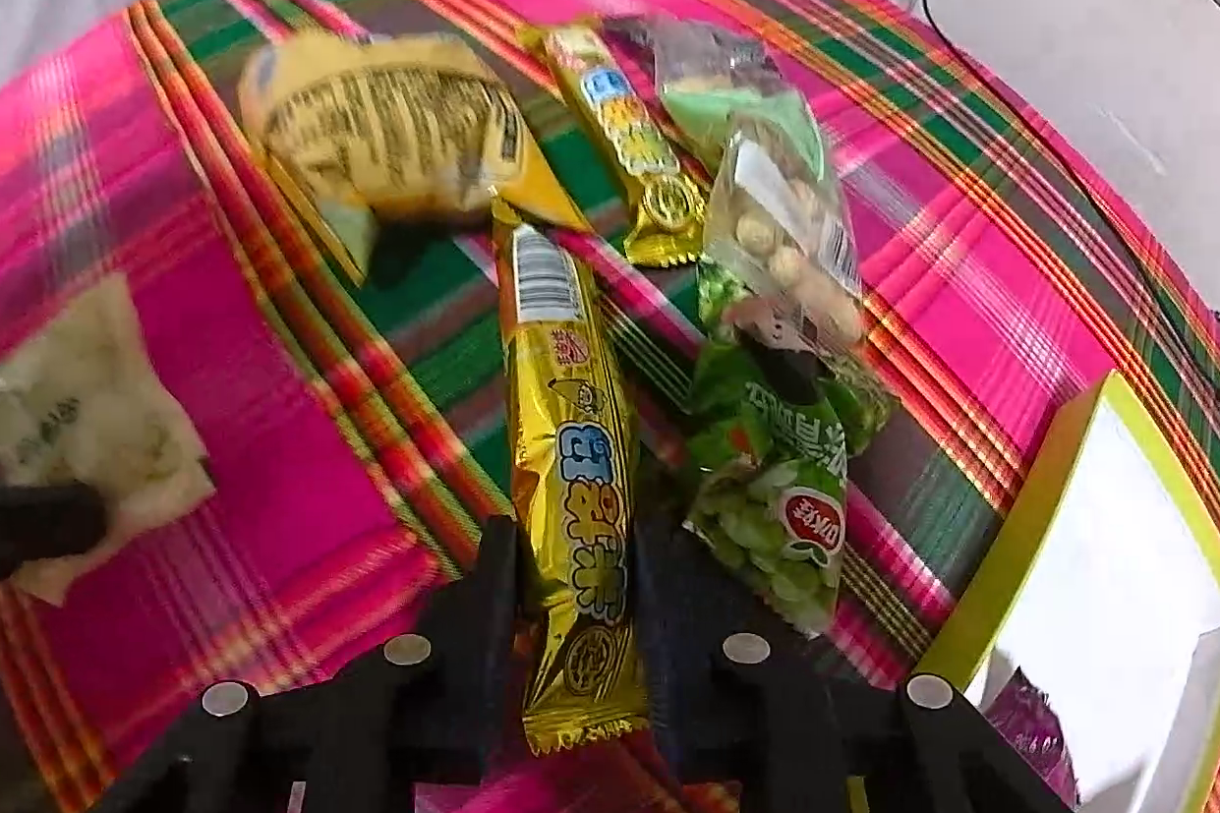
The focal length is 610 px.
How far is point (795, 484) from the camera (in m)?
0.125
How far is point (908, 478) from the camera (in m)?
0.161
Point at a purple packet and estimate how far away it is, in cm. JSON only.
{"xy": [1023, 717], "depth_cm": 9.9}
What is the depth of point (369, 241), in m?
0.146
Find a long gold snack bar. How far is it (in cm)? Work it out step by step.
Location: (570, 424)
Endpoints: (511, 481), (631, 474)
Span in the image = sqrt((631 - 511)^2 + (481 - 474)^2) = 120 px
Actual span ≈ 2.4 cm
Depth = focal length * actual span / span in the image = 610 * 2.4 / 120 = 12.2 cm
